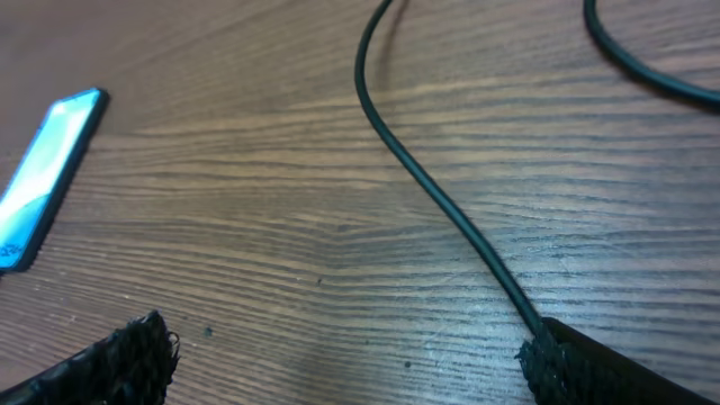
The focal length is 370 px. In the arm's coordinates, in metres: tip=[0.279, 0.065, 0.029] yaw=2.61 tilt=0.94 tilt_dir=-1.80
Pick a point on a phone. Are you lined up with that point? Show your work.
Phone: pixel (38, 185)
Spot straight below the gripper: (401, 347)
Offset right in the picture ≈ -0.288 m
Offset up in the picture ≈ 0.122 m
Picture right, in the arm's axes = (cos(yaw), sin(yaw)) = (cos(2.61), sin(2.61)) = (-0.862, 0.507)
Picture up, in the arm's axes = (-sin(yaw), cos(yaw)) = (-0.507, -0.862)
Move = offset right × picture right + offset up × picture up = -0.288 × (-0.862, 0.507) + 0.122 × (-0.507, -0.862) = (0.186, -0.251) m
Target = tip + move = (0.279, 0.065) + (0.186, -0.251) = (0.465, -0.186) m
Distance to move = √(0.186² + (-0.251)²) = 0.312 m
Lined up (within 0.02 m)? 0.312 ≥ 0.02, so no
